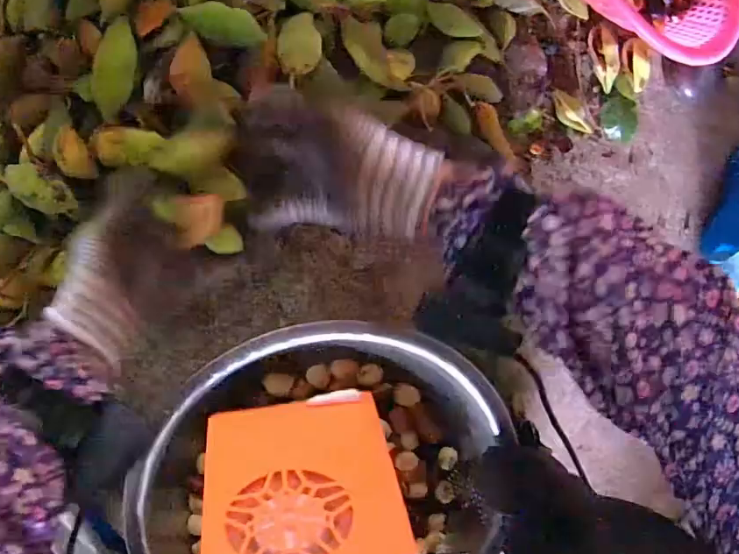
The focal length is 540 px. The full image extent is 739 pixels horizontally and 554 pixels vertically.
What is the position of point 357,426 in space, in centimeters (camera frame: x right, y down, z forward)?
(-0.4, 7.0, 24.9)

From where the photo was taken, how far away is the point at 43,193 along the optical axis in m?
0.36

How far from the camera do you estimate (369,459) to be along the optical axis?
231 mm

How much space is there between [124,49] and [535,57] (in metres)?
0.38

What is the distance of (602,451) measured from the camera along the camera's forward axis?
65.7 centimetres

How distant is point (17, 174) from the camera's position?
352 mm

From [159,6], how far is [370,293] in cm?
30.9

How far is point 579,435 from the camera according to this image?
638mm

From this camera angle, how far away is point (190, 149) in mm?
347

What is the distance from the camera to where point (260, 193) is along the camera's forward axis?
14.98 inches

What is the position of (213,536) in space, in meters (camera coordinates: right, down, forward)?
(-0.061, 0.106, 0.195)

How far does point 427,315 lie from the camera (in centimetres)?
52.9

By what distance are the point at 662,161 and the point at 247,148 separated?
0.50m

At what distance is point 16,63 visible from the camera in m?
0.35

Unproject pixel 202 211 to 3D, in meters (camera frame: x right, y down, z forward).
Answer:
(-0.110, -0.045, 0.348)
